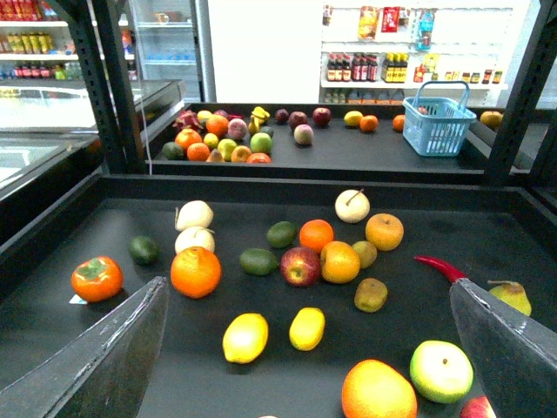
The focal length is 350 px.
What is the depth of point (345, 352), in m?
0.576
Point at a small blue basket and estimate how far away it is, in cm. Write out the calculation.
Pixel: (436, 134)
Opposite edges: (405, 118), (475, 118)
Size in the image = 475 - 405 = 70 px
Physical size ~ 27.6 cm
Depth = focal length * physical size / size in the image = 350 * 27.6 / 70 = 138.0 cm
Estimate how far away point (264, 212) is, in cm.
96.0
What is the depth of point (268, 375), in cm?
54.0
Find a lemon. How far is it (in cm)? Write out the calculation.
Pixel: (246, 334)
Opposite edges: (245, 313), (245, 362)
Size in the image = 362 - 313 = 49 px
Physical size ~ 7.6 cm
Depth = focal length * physical size / size in the image = 350 * 7.6 / 49 = 54.3 cm
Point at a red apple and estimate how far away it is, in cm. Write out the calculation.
Pixel: (300, 265)
Opposite edges: (280, 266), (320, 266)
Size in the image = 320 - 280 = 40 px
Physical size ~ 7.9 cm
Depth = focal length * physical size / size in the image = 350 * 7.9 / 40 = 69.1 cm
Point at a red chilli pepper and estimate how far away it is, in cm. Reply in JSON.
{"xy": [451, 272], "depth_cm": 71.6}
